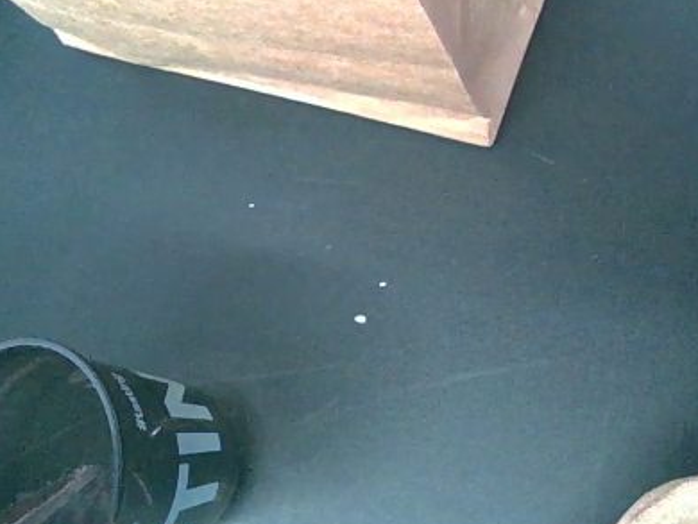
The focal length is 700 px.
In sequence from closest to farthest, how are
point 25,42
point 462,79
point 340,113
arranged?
point 462,79 < point 340,113 < point 25,42

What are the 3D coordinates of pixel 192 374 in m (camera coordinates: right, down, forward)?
(-0.071, 0.052, 0.328)

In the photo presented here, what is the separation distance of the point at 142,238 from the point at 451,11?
0.200 metres

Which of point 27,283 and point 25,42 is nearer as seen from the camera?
point 27,283

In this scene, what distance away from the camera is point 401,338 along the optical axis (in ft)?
0.949

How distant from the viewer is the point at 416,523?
27.0cm

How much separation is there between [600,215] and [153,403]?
180mm

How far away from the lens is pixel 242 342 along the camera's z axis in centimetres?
32.1

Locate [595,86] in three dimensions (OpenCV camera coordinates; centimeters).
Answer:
(10.0, -7.2, 27.8)

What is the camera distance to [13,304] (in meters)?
0.384

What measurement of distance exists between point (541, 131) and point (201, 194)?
165 mm

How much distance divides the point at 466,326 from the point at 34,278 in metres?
0.235

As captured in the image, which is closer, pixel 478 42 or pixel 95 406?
pixel 478 42

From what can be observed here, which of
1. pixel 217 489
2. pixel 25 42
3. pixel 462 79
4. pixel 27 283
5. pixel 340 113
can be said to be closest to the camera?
pixel 462 79

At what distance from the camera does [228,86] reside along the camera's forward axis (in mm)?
357

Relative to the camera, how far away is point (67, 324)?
0.366m

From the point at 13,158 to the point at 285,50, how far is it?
0.216 meters

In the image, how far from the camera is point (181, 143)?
1.184 ft

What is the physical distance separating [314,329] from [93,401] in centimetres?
9.4

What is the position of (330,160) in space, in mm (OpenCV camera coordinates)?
(-8, -46, 323)

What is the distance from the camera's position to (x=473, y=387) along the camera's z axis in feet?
0.894

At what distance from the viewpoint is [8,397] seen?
0.886 feet

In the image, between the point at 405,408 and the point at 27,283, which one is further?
the point at 27,283
